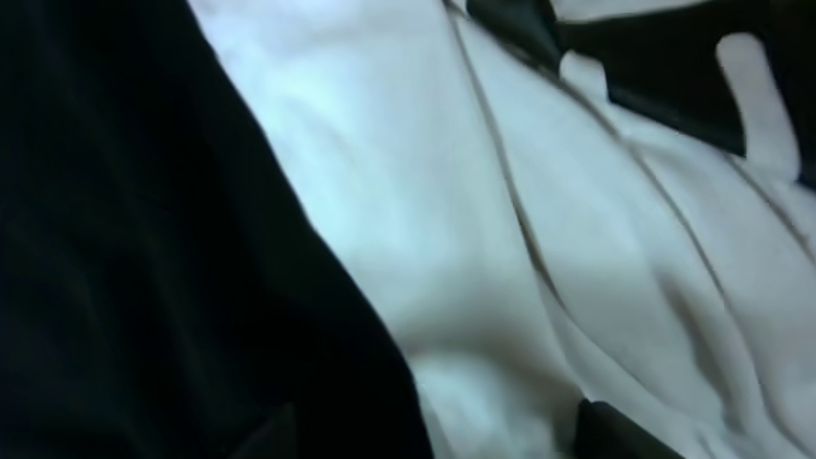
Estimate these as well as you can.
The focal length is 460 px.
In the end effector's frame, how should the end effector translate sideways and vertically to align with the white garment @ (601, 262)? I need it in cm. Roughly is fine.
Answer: 3 centimetres to the right, 3 centimetres up
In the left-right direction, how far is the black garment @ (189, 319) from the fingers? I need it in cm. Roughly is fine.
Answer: 6 centimetres to the left
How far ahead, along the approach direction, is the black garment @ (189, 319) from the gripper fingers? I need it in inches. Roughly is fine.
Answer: 1 inch
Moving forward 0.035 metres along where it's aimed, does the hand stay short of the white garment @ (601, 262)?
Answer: No
